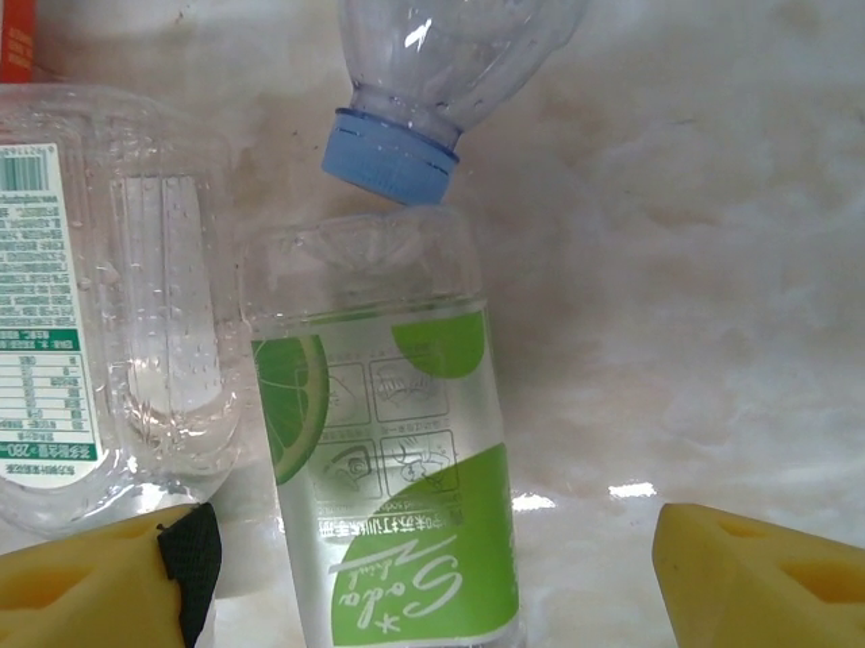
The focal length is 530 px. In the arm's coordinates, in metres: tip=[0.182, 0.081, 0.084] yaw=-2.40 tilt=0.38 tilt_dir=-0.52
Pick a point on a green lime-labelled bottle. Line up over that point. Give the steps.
Green lime-labelled bottle: at (392, 500)
Going straight down, the gripper lands at: (446, 488)
Gap right in the image ≈ -0.011 m
Gap up in the image ≈ -0.003 m
Image right, in the arm's axes = (cos(yaw), sin(yaw)) = (cos(-2.40), sin(-2.40)) = (-0.737, -0.675)
Image up, in the arm's axes = (-sin(yaw), cos(yaw)) = (0.675, -0.737)
Move = gap right × image right + gap up × image up = -0.011 × (-0.737, -0.675) + (-0.003) × (0.675, -0.737) = (0.006, 0.010) m
Goal = tip + move = (0.182, 0.081) + (0.006, 0.010) = (0.188, 0.091) m
Length of the move = √(0.006² + 0.010²) = 0.012 m
Lined up already (within 0.02 m)? 0.012 < 0.02, so yes
